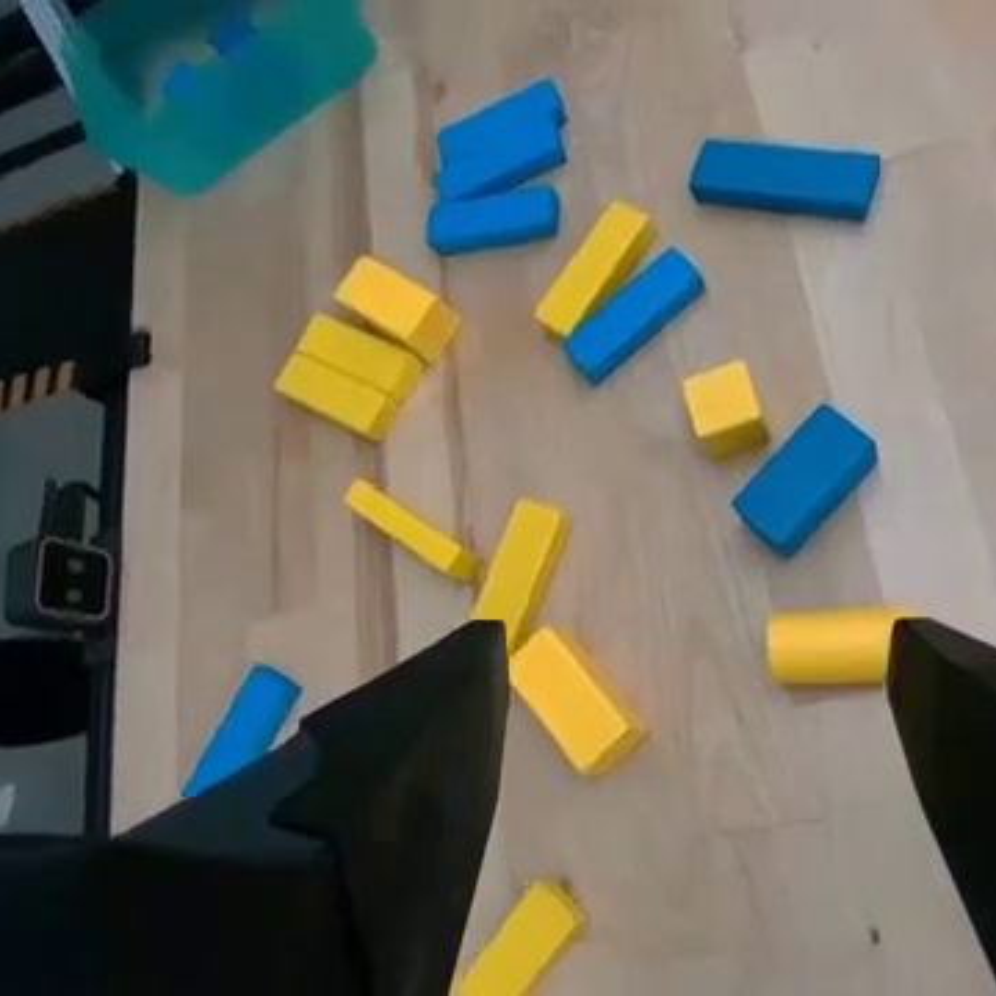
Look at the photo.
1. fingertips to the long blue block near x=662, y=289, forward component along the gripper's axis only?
355 millimetres
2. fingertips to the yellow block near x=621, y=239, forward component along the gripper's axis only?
380 millimetres
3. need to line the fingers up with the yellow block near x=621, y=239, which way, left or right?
Left
